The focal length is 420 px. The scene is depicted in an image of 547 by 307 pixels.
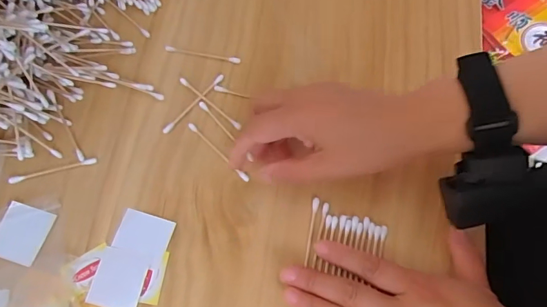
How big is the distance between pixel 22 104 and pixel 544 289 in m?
0.468

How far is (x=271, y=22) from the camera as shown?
406 millimetres

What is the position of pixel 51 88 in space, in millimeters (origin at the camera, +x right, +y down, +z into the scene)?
(-195, -58, 373)

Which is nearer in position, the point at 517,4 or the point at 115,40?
the point at 115,40

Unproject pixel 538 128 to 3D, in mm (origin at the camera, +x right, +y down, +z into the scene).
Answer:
(158, -15, 253)

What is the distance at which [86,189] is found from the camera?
350mm

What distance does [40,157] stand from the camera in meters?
0.362

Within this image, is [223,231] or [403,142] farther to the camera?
[223,231]

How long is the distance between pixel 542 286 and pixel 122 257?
343 millimetres

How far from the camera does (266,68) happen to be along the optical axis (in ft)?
1.273

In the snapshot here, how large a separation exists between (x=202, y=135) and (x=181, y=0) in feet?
0.496

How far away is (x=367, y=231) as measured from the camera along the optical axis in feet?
1.056

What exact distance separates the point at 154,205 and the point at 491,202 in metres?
0.244

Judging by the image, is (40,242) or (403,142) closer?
(403,142)

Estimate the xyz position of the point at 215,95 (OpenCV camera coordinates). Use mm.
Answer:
(-52, -52, 375)

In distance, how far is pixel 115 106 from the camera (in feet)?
1.240

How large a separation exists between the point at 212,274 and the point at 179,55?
202 millimetres

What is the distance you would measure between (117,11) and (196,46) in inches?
3.56

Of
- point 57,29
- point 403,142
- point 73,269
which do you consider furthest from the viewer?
point 57,29

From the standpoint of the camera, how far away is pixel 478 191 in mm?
260

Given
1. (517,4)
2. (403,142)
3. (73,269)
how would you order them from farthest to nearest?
(517,4) → (73,269) → (403,142)

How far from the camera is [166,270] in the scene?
0.321 metres

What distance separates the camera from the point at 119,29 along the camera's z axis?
0.409 m
